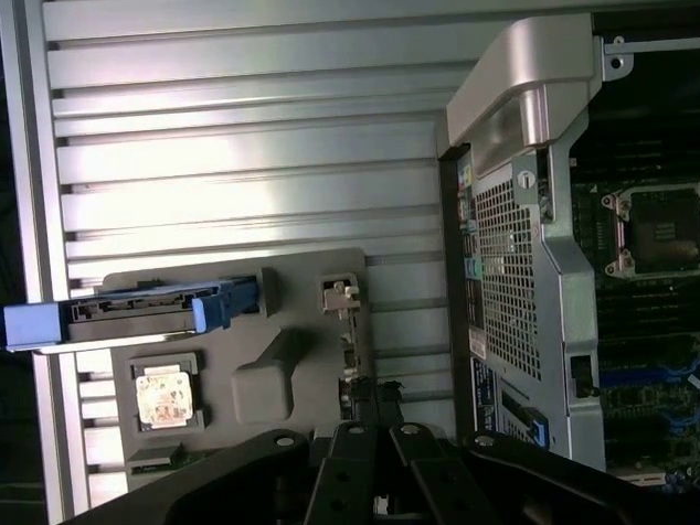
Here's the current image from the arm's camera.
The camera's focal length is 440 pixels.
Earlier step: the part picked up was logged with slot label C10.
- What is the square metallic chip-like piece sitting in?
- It is sitting in a recess of the grey holder, below the blue-ended part.
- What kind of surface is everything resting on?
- Things are resting on a silvery metal surface with long parallel grooves.
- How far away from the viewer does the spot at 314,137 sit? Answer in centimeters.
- 36.5 centimeters
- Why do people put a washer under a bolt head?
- A washer spreads the bolt's clamping force over a wider area and helps protect the surface.
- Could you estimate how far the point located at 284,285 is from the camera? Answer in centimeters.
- 36.3 centimeters
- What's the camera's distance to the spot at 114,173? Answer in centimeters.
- 36.5 centimeters
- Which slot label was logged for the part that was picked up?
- C10
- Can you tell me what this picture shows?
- It shows a grooved metal work surface with an open computer case on the right, a grey holder with several parts on the left, and a dark gripper at the bottom.
